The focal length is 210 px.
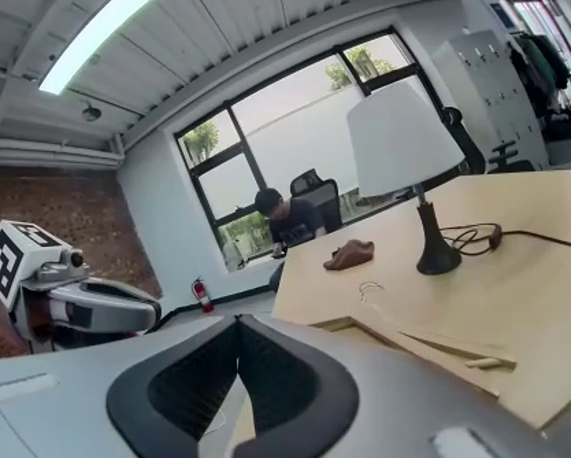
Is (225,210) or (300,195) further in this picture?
(225,210)

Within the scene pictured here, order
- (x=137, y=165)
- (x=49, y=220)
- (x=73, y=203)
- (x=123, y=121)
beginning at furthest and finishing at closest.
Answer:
(x=137, y=165)
(x=123, y=121)
(x=73, y=203)
(x=49, y=220)

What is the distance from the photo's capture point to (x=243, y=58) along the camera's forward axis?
1.985m

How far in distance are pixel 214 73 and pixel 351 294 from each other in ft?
9.104

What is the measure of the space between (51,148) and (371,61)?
408.5 cm

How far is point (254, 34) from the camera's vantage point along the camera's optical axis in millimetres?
1804

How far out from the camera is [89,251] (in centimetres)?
177.9

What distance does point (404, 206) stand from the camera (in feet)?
3.135

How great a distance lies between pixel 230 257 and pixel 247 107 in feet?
6.689

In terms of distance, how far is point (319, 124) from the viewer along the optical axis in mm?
2497

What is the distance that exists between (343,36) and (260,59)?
3.740 ft

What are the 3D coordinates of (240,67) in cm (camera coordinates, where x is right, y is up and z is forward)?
(-46.9, 195.8, 204.3)

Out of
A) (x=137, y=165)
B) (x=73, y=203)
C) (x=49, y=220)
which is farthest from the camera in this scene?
(x=137, y=165)

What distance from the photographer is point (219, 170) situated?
8.824 ft

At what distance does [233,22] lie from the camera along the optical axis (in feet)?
4.903

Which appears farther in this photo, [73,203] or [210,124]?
[210,124]

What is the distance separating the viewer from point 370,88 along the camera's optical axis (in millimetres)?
2321

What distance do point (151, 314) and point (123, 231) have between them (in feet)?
10.323

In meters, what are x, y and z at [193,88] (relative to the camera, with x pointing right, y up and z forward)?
(-1.098, 1.792, 2.089)

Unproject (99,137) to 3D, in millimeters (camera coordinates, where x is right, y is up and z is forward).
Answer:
(-2602, 1293, 2007)

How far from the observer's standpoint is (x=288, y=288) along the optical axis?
0.626 meters

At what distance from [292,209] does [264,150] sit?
1.459m

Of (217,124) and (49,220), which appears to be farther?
(217,124)
